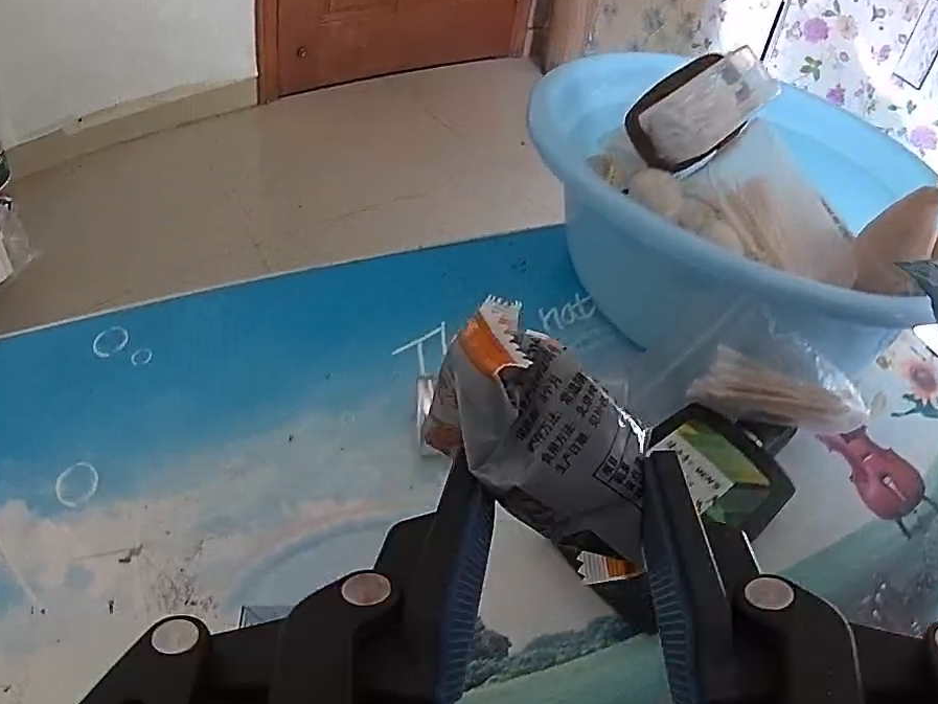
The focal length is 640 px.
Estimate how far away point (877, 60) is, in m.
1.254
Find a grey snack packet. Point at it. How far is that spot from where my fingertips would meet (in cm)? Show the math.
Where the fingertips would meet: at (561, 469), depth ≈ 13.1 cm
Grey snack packet: at (544, 434), depth ≈ 10.7 cm
Ahead = object depth − fingertip depth = 10.7 − 13.1 = -2.4 cm
Right of the fingertips ≈ -0.3 cm
Down from the fingertips ≈ -1.2 cm
Distance = √(ahead² + right² + down²) = √((-2.4)² + (-0.3)² + (-1.2)²) = 2.7 cm
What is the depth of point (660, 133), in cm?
24.3
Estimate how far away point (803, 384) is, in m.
0.257
